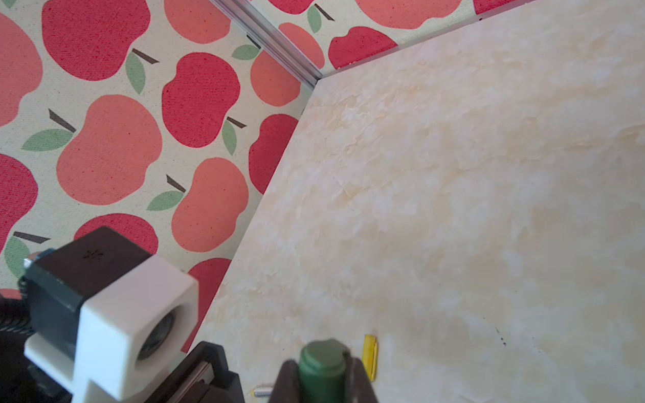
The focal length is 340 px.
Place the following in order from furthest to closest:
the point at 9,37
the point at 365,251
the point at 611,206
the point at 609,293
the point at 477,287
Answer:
the point at 9,37 → the point at 365,251 → the point at 477,287 → the point at 611,206 → the point at 609,293

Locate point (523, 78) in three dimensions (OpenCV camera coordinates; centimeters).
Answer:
(21.5, -12.4, 36.8)

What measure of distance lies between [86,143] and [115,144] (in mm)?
45

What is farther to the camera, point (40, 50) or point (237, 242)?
point (237, 242)

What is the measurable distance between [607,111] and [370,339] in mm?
286

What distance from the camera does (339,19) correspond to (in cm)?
61.0

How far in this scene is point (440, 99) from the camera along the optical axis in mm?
446

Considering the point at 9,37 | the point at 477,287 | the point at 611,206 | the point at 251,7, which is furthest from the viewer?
the point at 251,7

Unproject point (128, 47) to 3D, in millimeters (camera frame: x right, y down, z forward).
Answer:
(-356, -263, 611)

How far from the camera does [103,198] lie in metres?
0.601

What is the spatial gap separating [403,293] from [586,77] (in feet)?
0.838

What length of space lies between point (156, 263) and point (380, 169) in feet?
1.307

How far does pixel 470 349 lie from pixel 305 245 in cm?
27.9

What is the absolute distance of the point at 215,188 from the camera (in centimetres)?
72.3

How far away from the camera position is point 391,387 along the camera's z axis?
1.056 ft

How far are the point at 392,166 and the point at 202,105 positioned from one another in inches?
17.38

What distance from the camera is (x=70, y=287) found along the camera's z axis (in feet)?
0.282

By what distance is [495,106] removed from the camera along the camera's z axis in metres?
0.378

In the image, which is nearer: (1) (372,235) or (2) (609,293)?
(2) (609,293)

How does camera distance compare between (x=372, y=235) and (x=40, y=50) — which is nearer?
(x=372, y=235)

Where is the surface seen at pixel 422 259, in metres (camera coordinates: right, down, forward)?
(0.103, 0.055, 0.359)

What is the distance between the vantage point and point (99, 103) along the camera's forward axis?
0.589 m

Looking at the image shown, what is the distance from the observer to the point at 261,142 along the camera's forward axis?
30.83 inches
